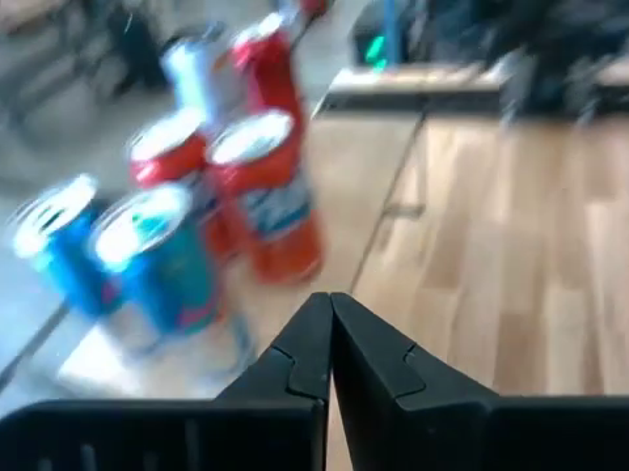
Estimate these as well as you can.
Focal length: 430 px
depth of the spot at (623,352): 398 mm
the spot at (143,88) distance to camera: 3553 mm
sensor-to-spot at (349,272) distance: 336 mm
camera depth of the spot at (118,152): 2853 mm
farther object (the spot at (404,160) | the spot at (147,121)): the spot at (147,121)
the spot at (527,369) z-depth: 402 mm
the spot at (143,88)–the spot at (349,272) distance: 3774 mm
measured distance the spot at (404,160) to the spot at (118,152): 2857 mm
